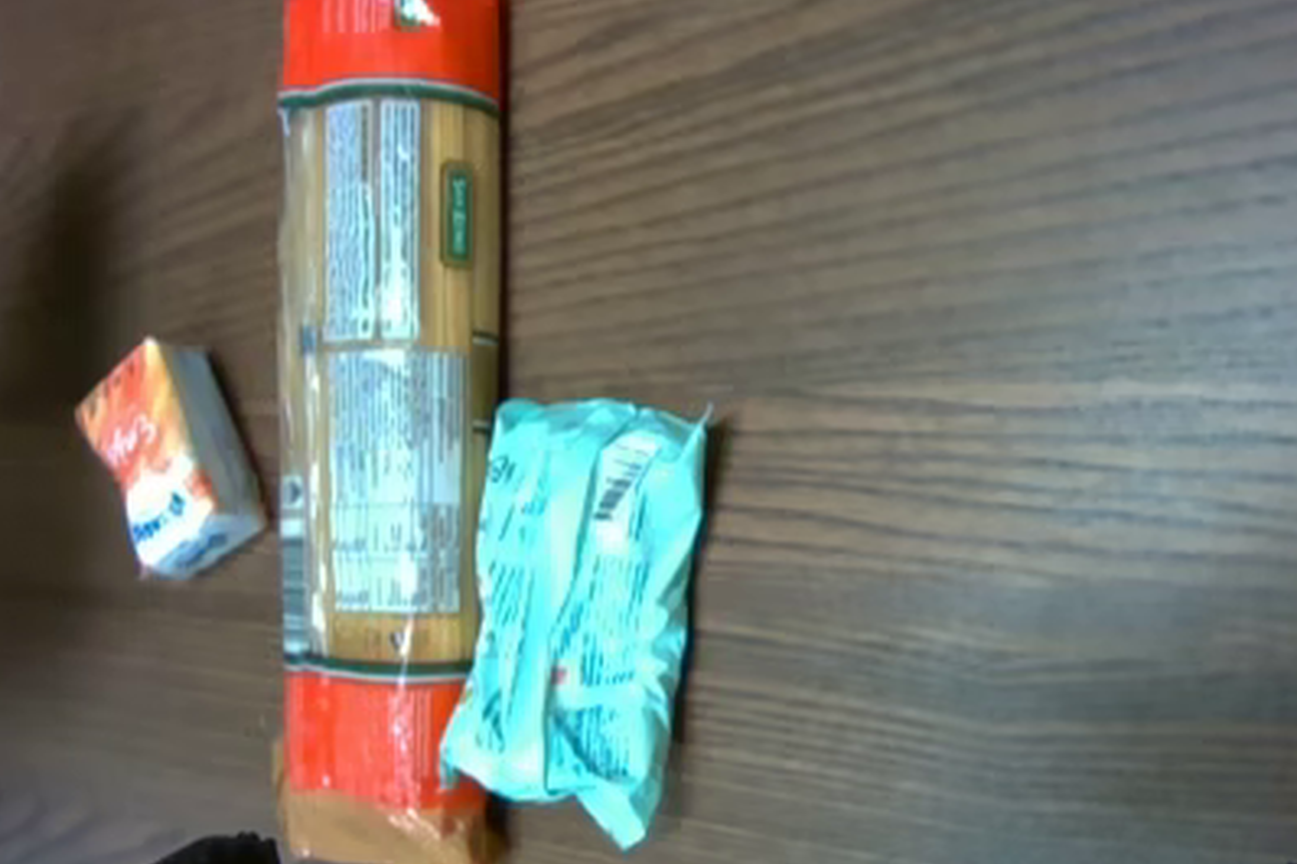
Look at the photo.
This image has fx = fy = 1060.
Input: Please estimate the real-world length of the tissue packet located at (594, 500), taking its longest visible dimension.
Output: About 0.12 m, I think.
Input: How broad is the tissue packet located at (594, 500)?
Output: Something like 0.06 m.
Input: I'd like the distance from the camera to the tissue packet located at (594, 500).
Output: Approximately 0.31 m.
